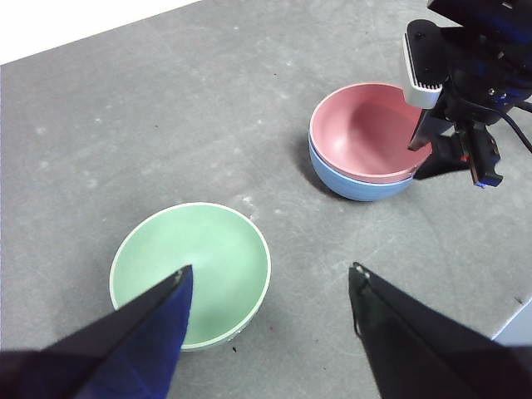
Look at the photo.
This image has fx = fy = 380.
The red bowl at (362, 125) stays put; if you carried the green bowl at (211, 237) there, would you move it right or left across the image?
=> right
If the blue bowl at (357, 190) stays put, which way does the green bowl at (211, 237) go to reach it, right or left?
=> right
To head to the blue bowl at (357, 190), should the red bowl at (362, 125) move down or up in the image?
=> down
